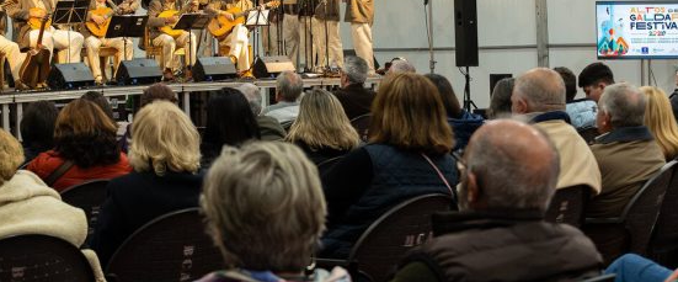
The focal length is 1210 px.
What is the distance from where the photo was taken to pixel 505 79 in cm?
728

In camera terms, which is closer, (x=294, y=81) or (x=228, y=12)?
(x=294, y=81)

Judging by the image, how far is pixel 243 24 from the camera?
14.7 meters

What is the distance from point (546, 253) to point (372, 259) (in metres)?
1.36

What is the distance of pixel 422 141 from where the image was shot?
3896 mm

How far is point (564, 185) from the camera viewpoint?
4.19 meters

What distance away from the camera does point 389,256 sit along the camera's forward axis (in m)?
3.72

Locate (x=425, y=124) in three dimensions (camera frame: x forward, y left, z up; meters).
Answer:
(3.89, -0.27, 0.05)

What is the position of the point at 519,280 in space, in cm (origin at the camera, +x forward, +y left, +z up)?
(232, -34, -26)

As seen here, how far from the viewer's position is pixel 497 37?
17944 millimetres

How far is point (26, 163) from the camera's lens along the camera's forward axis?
5127mm

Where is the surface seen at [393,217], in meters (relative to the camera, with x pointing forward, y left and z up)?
(3.65, -0.16, -0.23)

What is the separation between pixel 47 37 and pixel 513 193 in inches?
453

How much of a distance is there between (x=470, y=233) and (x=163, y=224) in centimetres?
148

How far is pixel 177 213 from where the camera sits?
356 centimetres

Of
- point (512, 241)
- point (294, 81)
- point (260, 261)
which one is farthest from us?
point (294, 81)

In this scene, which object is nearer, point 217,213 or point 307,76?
point 217,213

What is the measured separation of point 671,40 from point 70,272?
13.5m

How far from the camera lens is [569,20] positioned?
1695 centimetres

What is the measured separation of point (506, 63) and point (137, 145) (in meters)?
14.5

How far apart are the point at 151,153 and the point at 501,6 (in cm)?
1453

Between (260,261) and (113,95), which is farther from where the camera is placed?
(113,95)

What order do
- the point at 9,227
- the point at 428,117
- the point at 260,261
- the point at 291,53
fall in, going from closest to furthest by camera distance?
the point at 260,261
the point at 9,227
the point at 428,117
the point at 291,53
